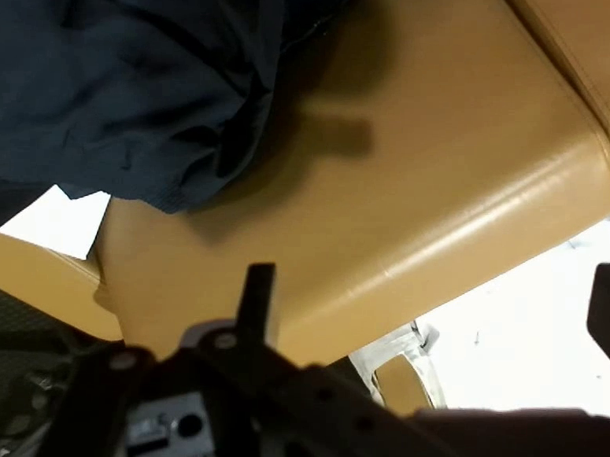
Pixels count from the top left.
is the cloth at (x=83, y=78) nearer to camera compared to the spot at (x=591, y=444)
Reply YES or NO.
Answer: NO.
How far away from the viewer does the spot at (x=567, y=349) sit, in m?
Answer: It's about 1.135 m away.
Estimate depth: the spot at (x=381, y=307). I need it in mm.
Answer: It's roughly 644 mm from the lens.
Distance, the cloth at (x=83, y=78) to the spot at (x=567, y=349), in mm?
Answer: Roughly 1017 mm.
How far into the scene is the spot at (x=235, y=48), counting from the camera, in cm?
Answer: Its depth is about 61.5 cm.
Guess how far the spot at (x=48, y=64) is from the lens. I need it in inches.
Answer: Its depth is about 20.4 in.
